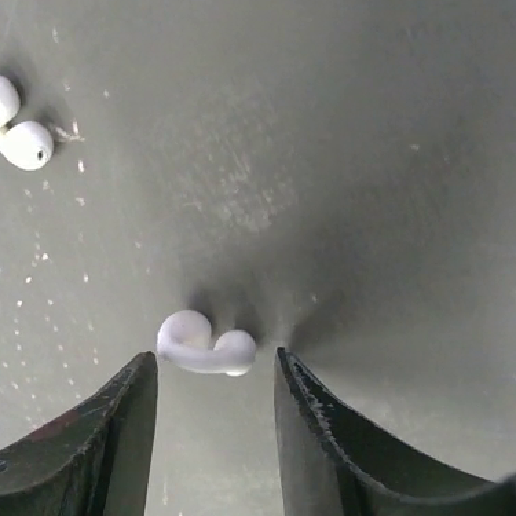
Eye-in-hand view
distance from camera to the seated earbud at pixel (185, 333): 0.156 metres
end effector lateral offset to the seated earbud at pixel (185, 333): left by 0.009 metres
